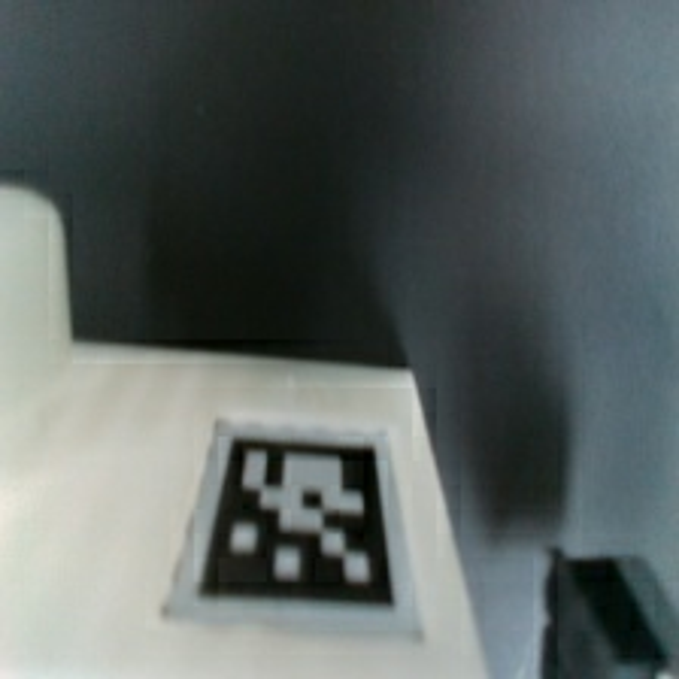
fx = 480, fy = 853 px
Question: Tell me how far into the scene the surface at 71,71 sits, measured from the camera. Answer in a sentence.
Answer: From the lens, the surface at 71,71 is about 0.073 metres away.

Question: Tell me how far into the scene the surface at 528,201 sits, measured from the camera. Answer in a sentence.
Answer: From the lens, the surface at 528,201 is about 0.080 metres away.

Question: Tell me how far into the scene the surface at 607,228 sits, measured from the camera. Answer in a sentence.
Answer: From the lens, the surface at 607,228 is about 0.081 metres away.

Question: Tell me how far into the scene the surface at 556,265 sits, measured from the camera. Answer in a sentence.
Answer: From the lens, the surface at 556,265 is about 0.082 metres away.

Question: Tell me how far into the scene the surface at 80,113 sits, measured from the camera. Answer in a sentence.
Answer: From the lens, the surface at 80,113 is about 0.074 metres away.

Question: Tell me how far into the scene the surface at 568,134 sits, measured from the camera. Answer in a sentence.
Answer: From the lens, the surface at 568,134 is about 0.078 metres away.

